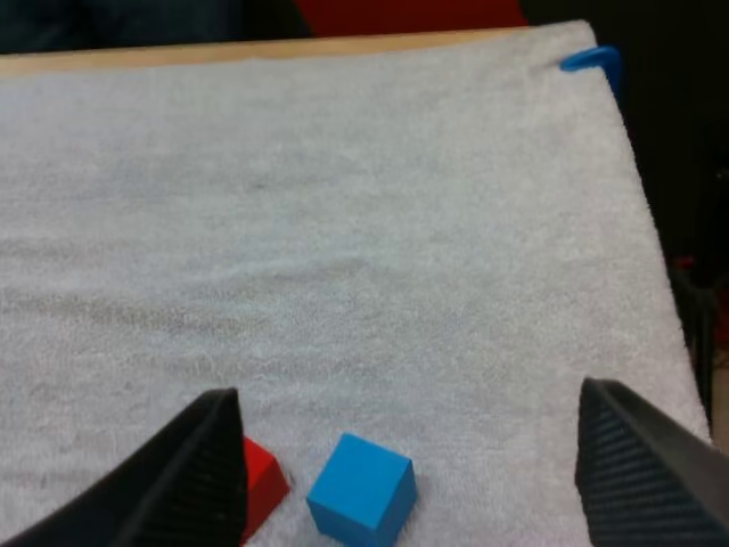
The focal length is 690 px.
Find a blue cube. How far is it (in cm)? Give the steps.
Location: (360, 500)
Edges: (320, 474), (406, 515)
Span in the image = √((406 - 320)² + (515 - 474)²) = 95 px
Actual span ≈ 4.9 cm
Distance from the camera = focal length × actual span / span in the image = 690 × 4.9 / 95 = 35.6 cm
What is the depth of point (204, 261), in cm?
49.3
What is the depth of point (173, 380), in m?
0.428
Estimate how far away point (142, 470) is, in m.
0.090
